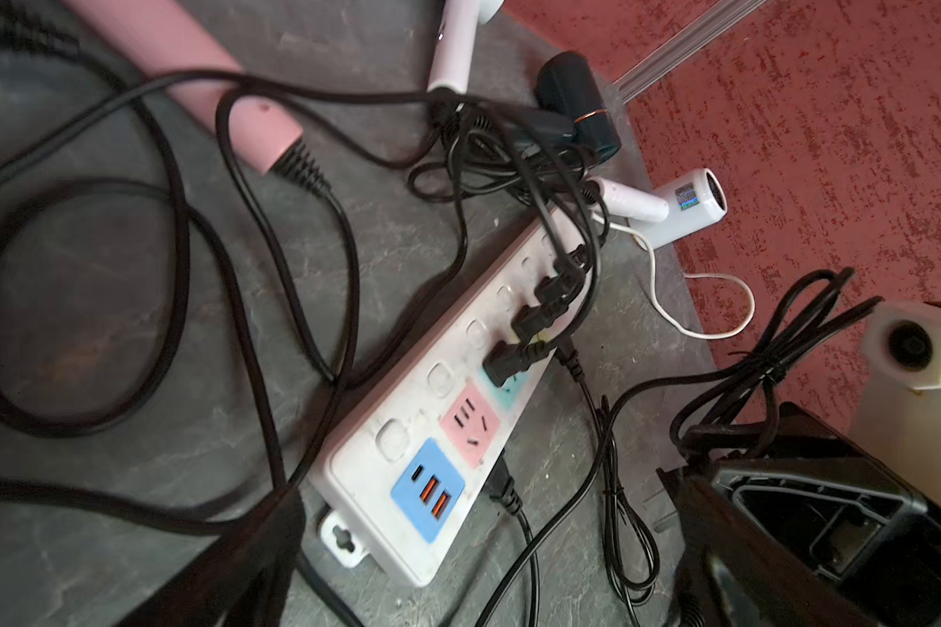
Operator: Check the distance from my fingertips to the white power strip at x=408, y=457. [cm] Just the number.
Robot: 11.0
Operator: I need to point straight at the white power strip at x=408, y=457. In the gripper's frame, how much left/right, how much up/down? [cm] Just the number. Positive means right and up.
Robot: [-4.1, -7.2]
